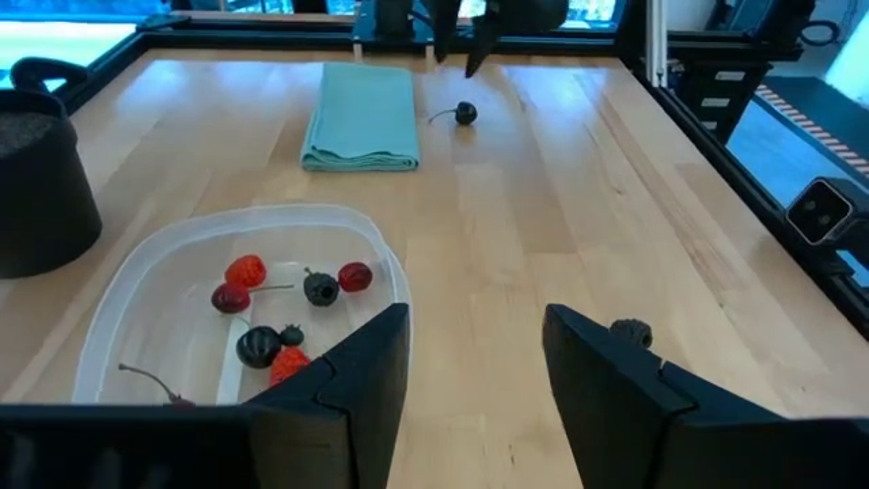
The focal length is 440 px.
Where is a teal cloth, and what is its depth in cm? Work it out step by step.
Pixel: (360, 137)
Opposite edges: (311, 116), (414, 116)
Apparent size = 414 − 311 = 103 px
Actual size ≈ 11.1 cm
Depth = focal length × actual size ÷ apparent size = 440 × 11.1 ÷ 103 = 47.4 cm
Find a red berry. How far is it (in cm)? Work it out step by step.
Pixel: (355, 276)
Opposite edges: (338, 277), (372, 277)
Apparent size = 372 − 338 = 34 px
Actual size ≈ 2.4 cm
Depth = focal length × actual size ÷ apparent size = 440 × 2.4 ÷ 34 = 31.1 cm
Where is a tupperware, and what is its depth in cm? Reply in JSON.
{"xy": [158, 332], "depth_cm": 28.5}
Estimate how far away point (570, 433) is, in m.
0.090
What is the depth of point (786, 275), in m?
0.356
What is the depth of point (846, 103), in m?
2.657
